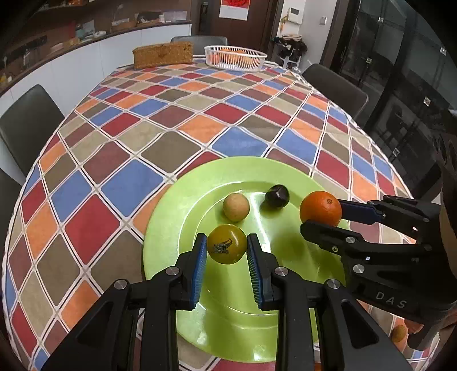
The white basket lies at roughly 534 mm from the camera.
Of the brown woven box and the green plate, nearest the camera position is the green plate.
